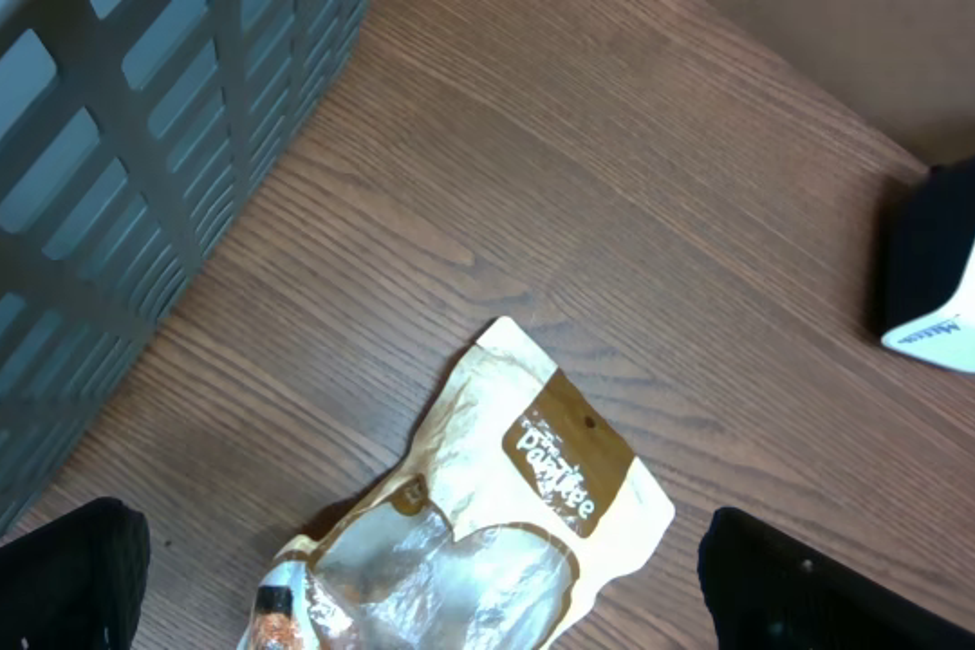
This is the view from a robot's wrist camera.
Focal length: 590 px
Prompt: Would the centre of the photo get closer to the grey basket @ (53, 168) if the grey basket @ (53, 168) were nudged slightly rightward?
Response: Yes.

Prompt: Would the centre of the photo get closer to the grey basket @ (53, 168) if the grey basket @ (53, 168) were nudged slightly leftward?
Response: No.

